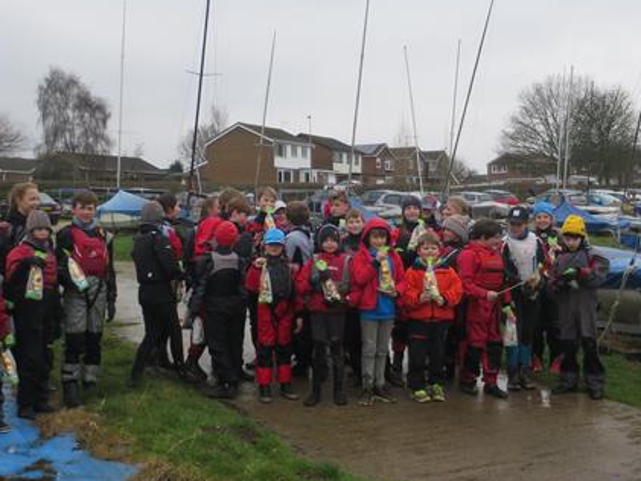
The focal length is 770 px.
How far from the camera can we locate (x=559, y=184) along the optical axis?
1876 inches

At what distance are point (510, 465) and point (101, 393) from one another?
3.71 metres

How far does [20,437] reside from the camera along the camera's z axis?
580cm

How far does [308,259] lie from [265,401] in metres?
1.44

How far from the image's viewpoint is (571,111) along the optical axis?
5497 centimetres

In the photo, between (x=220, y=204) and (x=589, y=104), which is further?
(x=589, y=104)

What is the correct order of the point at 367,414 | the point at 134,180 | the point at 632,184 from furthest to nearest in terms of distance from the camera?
the point at 134,180, the point at 632,184, the point at 367,414

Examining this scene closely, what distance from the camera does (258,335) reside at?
294 inches

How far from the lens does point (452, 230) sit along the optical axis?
803cm

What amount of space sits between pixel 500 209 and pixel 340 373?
91.4 feet

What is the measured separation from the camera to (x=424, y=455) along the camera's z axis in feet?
19.7

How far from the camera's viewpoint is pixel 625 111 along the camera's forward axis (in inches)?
2152

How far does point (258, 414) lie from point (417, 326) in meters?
1.78

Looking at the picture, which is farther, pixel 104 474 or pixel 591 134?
pixel 591 134

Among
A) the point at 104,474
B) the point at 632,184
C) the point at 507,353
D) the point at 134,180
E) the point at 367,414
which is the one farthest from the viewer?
the point at 134,180

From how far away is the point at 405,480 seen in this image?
5.42 m

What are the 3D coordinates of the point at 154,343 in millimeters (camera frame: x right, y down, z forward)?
(-1636, 1012, 7492)

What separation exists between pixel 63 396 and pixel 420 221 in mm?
4294

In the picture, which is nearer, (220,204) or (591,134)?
(220,204)

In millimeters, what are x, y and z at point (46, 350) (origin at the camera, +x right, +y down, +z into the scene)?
(-2349, 946, 6471)

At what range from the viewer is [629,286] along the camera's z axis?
964 centimetres

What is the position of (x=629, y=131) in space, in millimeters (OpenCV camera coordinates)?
(20998, -7401, 53894)

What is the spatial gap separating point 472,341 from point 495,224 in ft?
4.03
